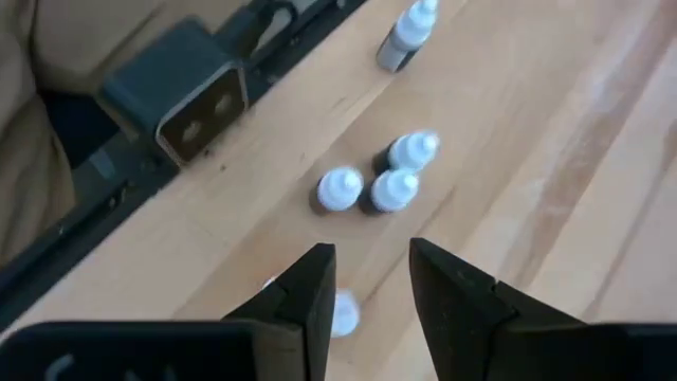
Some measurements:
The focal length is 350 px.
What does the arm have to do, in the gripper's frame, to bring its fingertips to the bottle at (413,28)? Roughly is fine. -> right by 3 cm / up by 7 cm / forward by 9 cm
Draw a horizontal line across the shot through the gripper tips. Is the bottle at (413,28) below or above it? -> above
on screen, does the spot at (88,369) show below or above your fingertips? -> below
